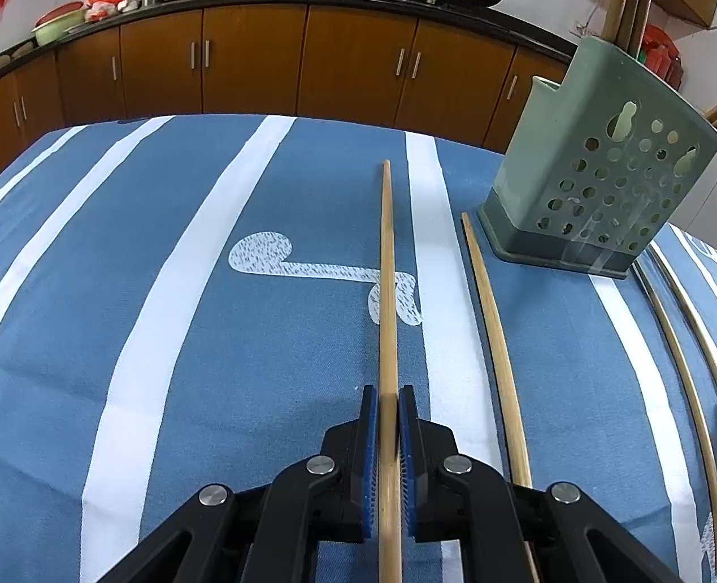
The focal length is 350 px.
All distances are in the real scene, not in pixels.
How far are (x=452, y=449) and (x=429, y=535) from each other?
0.088 feet

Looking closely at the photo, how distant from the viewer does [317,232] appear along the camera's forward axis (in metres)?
0.192

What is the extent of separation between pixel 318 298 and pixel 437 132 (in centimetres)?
132.1

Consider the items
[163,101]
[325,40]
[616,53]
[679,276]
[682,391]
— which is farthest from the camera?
[163,101]

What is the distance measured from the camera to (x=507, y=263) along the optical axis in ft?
0.656

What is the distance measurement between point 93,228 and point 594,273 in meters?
0.342

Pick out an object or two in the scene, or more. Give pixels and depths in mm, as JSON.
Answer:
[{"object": "loose chopstick", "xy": [494, 338], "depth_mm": 153}, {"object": "table", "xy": [106, 282], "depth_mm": 148}, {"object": "green perforated utensil holder", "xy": [593, 168], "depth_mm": 149}, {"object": "bamboo chopstick", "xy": [387, 303], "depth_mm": 158}]

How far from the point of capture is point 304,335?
146 mm

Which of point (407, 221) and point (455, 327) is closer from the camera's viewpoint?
point (455, 327)

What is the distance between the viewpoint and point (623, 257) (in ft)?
0.662

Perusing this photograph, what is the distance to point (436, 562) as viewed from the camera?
0.089m

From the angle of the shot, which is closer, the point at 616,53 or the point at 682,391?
the point at 616,53

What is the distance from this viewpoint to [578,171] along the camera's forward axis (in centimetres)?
15.2

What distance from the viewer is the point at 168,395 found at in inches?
4.62

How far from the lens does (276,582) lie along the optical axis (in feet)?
0.133

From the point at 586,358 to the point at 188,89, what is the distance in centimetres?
145.2

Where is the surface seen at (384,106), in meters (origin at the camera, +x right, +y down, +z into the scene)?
(0.085, -0.701, 1.185)

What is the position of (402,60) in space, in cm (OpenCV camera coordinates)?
(13.8, -82.8, 104.7)
